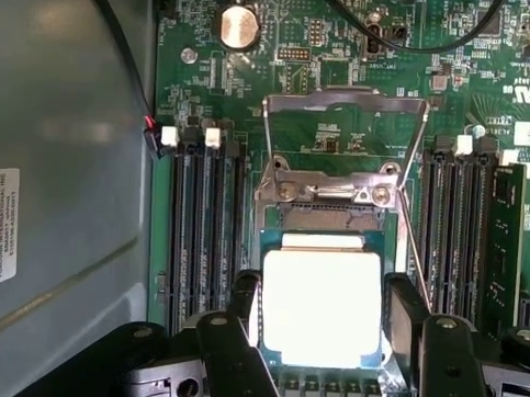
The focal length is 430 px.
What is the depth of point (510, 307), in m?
0.185
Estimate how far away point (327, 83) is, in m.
0.213
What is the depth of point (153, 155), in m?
0.208
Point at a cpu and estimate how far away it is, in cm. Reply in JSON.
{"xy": [323, 310], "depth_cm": 14.5}
